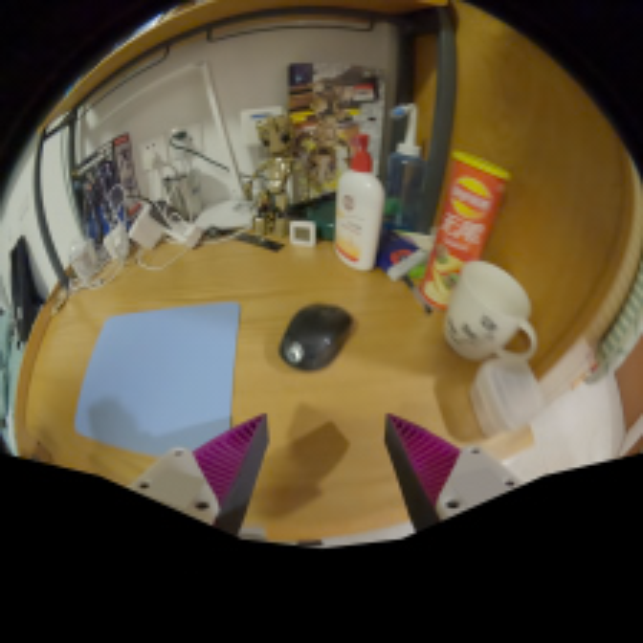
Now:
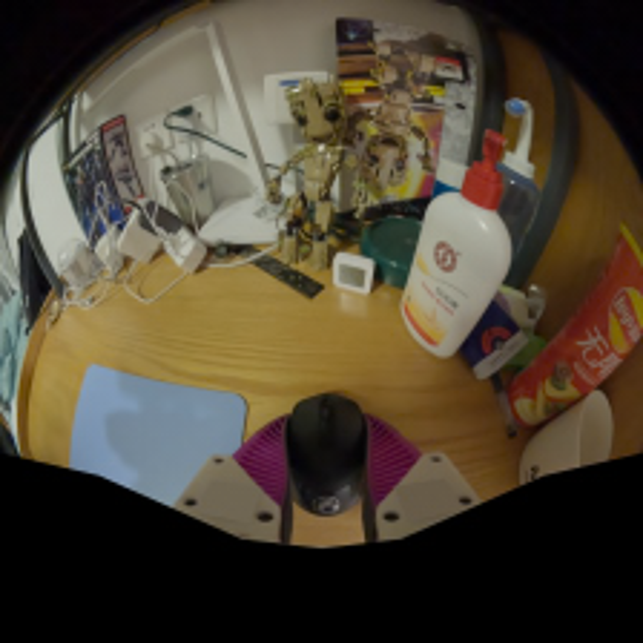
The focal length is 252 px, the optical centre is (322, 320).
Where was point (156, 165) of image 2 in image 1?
[155, 177]
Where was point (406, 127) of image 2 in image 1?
[334, 141]
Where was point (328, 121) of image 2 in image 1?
[282, 142]
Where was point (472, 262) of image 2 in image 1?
[360, 200]
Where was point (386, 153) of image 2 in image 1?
[321, 160]
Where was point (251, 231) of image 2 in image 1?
[232, 219]
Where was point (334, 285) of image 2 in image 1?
[291, 243]
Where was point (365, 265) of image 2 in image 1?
[309, 224]
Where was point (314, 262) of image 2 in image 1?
[277, 232]
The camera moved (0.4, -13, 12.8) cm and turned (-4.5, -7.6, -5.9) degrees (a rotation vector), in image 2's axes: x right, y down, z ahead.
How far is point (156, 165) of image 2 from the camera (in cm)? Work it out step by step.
Same point in image 1: (155, 177)
Lens distortion: too large to triangulate
Depth by eye ≈ 33.5 cm
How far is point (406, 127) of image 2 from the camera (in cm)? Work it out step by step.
Same point in image 1: (334, 141)
Lens distortion: too large to triangulate
Depth by eye ≈ 24.4 cm
